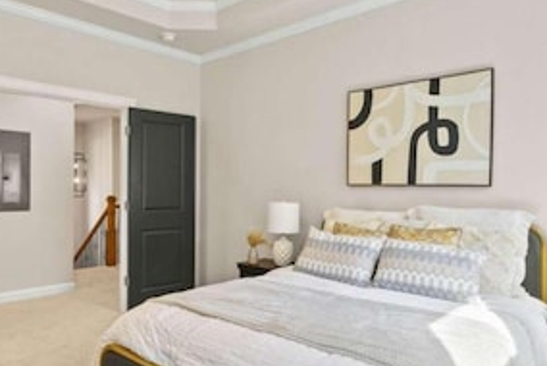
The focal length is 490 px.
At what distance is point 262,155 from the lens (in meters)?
4.76

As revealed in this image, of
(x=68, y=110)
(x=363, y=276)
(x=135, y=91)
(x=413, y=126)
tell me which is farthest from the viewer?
(x=68, y=110)

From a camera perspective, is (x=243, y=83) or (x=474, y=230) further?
(x=243, y=83)

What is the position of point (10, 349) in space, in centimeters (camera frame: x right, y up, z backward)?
(-212, -133, -371)

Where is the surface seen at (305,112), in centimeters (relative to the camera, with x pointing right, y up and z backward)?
(26, 63, -442)

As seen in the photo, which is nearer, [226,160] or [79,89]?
[79,89]

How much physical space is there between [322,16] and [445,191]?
1.83m

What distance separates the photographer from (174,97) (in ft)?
17.0

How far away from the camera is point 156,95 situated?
16.4 feet

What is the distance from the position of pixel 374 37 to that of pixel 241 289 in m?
2.34

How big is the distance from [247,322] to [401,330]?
2.14 feet

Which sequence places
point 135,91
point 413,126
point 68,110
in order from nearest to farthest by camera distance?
1. point 413,126
2. point 135,91
3. point 68,110

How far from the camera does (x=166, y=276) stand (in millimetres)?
4983

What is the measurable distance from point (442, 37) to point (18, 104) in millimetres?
4616

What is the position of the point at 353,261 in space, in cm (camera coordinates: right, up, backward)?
(48, -49, -310)

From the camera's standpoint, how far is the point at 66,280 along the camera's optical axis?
5.92 m

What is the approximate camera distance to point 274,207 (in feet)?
13.8

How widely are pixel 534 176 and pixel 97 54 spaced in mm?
3727

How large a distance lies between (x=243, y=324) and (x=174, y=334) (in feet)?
1.02

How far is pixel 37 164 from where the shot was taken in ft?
18.7

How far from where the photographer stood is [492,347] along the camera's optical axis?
2065mm

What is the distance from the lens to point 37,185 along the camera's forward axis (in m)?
5.70

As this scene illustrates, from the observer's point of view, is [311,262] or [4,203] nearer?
[311,262]
